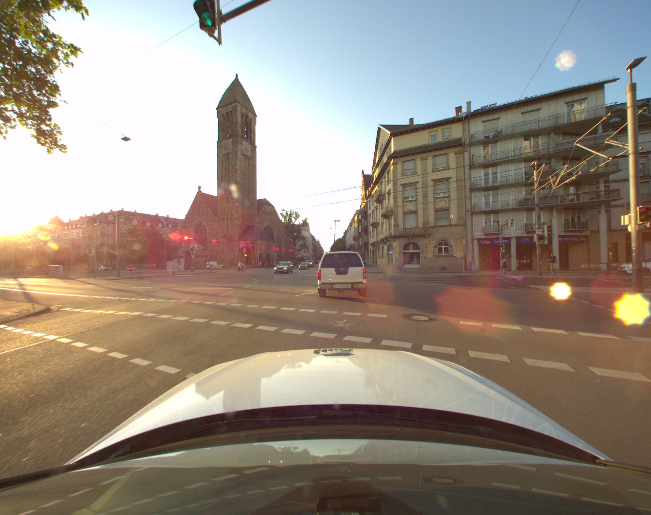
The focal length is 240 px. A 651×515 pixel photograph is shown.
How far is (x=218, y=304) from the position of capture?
347 inches

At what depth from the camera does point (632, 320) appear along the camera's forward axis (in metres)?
5.67

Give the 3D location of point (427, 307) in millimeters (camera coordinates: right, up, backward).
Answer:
(2941, -1525, -7345)

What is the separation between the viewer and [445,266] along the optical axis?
3059cm

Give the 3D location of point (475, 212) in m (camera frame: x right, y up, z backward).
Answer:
(17.26, 5.14, -28.90)

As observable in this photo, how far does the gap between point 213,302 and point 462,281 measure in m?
14.4

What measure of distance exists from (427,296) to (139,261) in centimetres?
8107

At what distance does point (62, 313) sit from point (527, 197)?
122ft

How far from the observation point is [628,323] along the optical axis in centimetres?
548

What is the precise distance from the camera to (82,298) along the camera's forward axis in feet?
40.8

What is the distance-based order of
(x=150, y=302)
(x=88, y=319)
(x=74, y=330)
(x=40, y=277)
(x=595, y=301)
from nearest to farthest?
1. (x=74, y=330)
2. (x=88, y=319)
3. (x=595, y=301)
4. (x=150, y=302)
5. (x=40, y=277)

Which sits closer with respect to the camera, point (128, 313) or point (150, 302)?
point (128, 313)

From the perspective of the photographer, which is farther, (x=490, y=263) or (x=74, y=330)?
(x=490, y=263)

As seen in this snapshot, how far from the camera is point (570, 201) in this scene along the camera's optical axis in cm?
2652

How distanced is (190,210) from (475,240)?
68.2m

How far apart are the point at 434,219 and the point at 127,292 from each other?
31149 millimetres

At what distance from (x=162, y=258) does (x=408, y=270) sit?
6610cm

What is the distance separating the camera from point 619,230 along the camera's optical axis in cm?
2702

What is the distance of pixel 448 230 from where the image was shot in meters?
30.5

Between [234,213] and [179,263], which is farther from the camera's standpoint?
[234,213]

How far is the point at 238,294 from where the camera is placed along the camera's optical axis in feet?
37.1

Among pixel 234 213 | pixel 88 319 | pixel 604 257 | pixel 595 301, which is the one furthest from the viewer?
pixel 234 213

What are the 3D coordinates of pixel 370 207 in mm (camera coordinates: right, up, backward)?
(9122, 10838, -54787)
